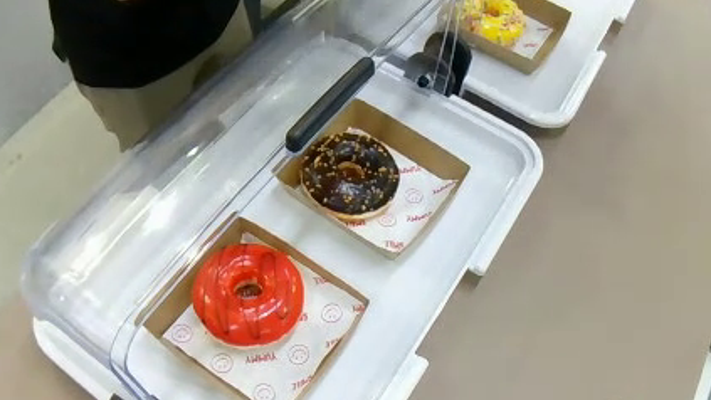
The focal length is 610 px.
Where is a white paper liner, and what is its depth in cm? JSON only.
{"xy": [269, 375], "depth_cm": 48.4}
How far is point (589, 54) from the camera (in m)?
0.738
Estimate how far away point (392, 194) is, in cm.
56.8
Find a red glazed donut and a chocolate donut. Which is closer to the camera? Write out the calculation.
Red glazed donut: at (247, 286), depth ≈ 49.6 cm
Chocolate donut: at (348, 168), depth ≈ 56.9 cm
Compare the depths: 49.6 < 56.9
Closer: red glazed donut
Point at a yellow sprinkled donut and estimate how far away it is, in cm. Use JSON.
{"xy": [489, 12], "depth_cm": 72.2}
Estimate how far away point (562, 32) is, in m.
0.743
